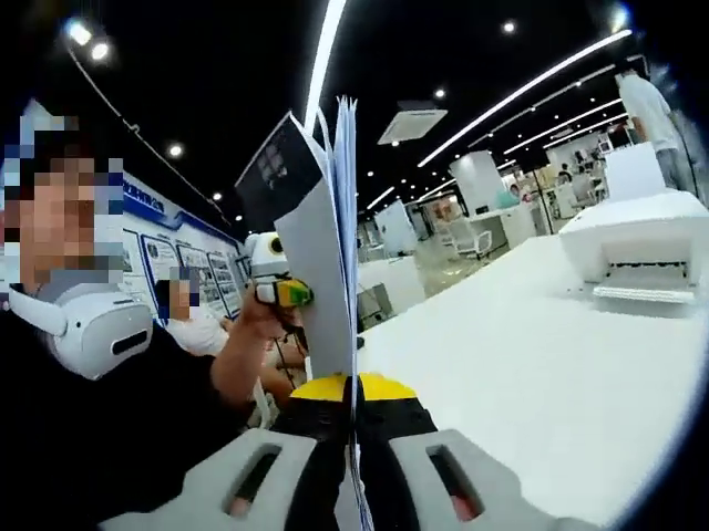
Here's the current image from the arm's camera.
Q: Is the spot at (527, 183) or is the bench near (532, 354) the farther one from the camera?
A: The spot at (527, 183), it's more distant.
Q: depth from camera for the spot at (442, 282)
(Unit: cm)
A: Looks like 351 cm.
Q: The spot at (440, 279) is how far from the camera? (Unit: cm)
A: 372 cm, roughly.
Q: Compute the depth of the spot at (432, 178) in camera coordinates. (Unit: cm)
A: Maybe 549 cm.
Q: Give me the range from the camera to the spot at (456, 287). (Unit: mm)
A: Roughly 782 mm.
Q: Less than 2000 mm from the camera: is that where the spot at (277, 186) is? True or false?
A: true
